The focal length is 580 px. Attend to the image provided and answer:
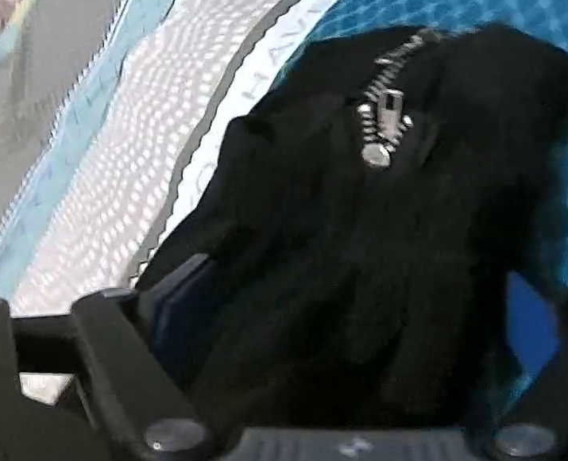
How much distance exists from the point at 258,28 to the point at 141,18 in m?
0.276

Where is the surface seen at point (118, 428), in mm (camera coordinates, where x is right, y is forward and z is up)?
(-20, 66, -24)

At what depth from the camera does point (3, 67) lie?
662 millimetres

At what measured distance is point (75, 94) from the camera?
1.846ft

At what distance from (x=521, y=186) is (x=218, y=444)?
0.485ft

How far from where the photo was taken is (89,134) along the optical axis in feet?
1.725

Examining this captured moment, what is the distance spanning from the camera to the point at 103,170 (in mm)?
415

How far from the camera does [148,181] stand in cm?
31.7

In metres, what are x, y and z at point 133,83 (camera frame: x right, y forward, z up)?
(-0.123, 0.459, 0.115)

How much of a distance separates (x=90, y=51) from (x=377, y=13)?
43.5 centimetres

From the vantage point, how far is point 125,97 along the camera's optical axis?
463 mm

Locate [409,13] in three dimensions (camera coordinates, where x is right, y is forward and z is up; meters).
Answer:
(0.044, 0.195, 0.076)

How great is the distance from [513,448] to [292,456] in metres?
0.023

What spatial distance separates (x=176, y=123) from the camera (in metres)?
0.323

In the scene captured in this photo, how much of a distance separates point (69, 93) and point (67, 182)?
105 mm

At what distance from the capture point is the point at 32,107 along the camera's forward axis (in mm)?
600

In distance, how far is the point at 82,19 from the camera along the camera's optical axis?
0.582 metres
